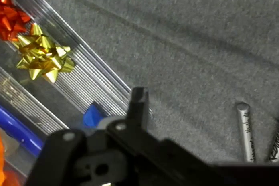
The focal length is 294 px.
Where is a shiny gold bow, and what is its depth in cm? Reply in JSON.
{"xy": [44, 53], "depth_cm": 33.8}
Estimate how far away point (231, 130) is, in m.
0.373
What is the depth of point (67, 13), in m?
0.332
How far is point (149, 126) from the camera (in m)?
0.390
